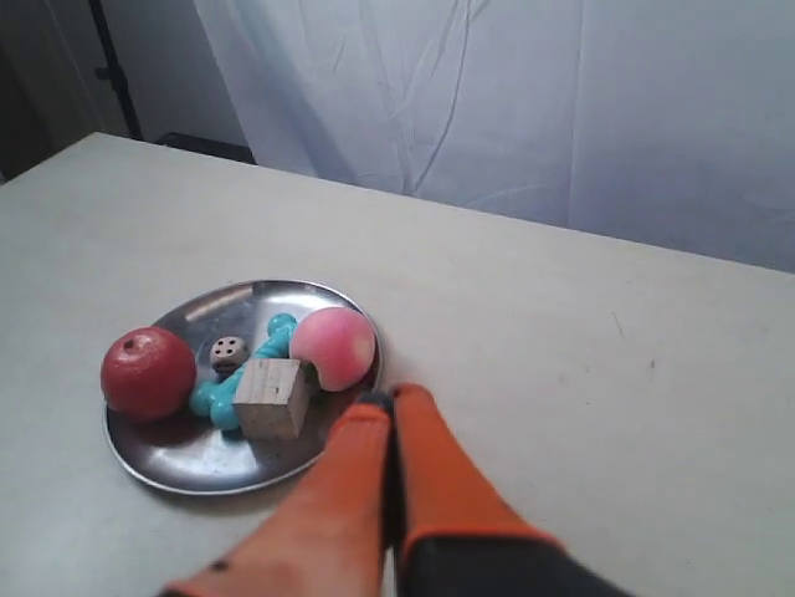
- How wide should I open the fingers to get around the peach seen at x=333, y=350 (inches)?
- Somewhere near 2.9 in.
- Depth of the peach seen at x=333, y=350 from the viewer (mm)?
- About 535 mm.
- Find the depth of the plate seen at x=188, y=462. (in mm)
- Looks like 527 mm.
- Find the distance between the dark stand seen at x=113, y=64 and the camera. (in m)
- 1.080 m from the camera.
